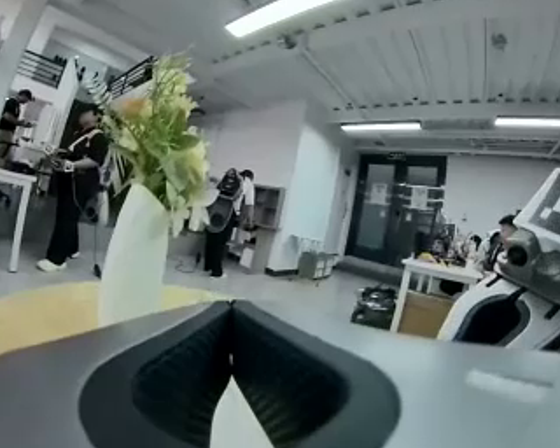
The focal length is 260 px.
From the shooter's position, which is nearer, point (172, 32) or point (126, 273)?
point (126, 273)

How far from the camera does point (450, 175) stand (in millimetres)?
5246

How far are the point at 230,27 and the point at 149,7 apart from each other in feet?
4.27

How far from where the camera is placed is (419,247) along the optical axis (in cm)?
256.3

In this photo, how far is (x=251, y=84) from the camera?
4002 mm

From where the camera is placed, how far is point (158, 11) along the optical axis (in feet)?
7.35

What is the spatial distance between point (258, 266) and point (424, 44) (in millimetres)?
3734

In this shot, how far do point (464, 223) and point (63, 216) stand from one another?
6.55 metres

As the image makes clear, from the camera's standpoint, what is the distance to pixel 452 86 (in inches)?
121.33

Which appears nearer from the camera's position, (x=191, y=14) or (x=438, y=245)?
(x=191, y=14)

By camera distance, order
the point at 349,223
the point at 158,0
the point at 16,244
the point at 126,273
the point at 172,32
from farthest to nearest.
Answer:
the point at 349,223 > the point at 172,32 > the point at 158,0 > the point at 16,244 > the point at 126,273

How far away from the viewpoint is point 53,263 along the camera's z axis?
6.249 feet

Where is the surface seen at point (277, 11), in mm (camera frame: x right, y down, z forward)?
(43, -1682, 1698)

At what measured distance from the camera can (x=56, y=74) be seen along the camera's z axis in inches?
206.72

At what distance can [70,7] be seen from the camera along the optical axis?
1.75 m

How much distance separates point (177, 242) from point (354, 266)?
13.072ft

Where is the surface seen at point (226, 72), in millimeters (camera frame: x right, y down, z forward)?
(-711, -2147, 3287)

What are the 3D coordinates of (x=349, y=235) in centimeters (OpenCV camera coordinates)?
(161.1, 28.4, 625.6)

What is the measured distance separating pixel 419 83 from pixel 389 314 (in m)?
2.95

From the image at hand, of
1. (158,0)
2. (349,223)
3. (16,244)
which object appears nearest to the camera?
(16,244)

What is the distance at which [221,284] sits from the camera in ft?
10.36

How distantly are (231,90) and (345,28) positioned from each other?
232.4 centimetres
